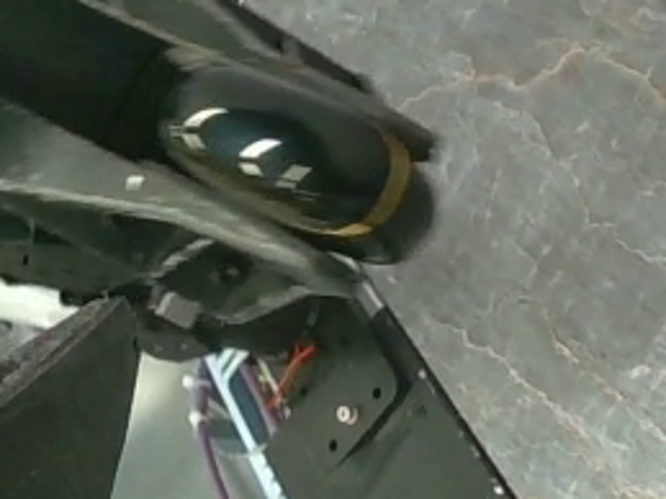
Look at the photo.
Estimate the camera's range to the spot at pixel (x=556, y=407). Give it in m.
0.462 m

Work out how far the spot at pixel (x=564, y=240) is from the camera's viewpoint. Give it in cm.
47.8 cm

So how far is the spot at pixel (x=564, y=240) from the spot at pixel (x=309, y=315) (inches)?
6.3 in

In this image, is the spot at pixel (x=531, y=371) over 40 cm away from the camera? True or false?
True

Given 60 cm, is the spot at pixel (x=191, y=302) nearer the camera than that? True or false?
True

